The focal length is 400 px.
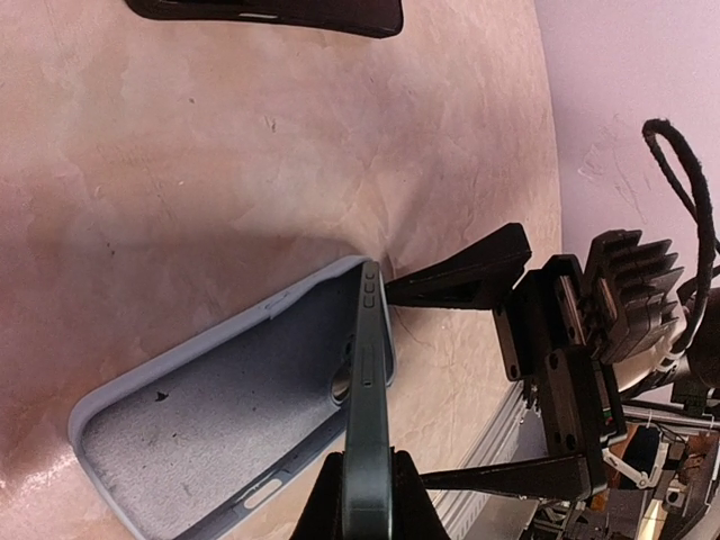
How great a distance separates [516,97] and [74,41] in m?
0.416

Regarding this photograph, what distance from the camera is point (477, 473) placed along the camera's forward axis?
0.149 m

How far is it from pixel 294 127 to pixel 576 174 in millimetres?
616

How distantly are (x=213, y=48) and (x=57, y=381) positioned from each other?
0.405 ft

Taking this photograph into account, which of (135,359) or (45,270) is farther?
(135,359)

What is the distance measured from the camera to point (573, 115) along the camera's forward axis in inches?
22.60

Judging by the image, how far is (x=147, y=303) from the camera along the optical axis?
0.378 ft

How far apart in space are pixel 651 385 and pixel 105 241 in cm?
26.8

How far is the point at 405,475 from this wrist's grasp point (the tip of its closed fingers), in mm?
19

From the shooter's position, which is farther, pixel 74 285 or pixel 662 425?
pixel 662 425

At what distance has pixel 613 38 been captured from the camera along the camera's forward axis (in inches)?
18.86

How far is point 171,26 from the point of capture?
108 millimetres

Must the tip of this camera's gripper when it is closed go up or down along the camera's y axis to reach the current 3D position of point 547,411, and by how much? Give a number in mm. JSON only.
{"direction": "down", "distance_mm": 22}

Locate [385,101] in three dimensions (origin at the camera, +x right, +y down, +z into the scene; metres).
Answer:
(0.013, -0.092, 0.204)

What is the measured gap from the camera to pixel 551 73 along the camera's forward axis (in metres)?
0.566

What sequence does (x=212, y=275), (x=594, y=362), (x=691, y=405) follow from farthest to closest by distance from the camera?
(x=691, y=405), (x=594, y=362), (x=212, y=275)

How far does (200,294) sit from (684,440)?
93.1 cm

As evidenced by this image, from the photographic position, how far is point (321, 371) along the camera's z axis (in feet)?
0.571

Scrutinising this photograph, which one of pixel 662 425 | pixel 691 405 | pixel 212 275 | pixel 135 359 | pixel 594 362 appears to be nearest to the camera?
pixel 135 359

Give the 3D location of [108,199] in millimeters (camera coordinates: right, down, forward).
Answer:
(-76, -21, 102)

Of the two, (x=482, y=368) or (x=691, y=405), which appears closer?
(x=691, y=405)

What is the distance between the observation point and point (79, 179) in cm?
9.4

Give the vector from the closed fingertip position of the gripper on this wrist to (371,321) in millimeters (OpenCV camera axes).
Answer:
(2, -36, 20)

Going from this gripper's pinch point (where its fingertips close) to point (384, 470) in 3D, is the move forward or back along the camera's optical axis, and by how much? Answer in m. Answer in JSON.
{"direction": "back", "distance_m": 0.025}

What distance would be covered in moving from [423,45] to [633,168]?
0.520 m

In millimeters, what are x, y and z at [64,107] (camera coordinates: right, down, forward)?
(-86, -47, 86)

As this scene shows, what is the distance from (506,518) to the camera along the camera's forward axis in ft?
1.720
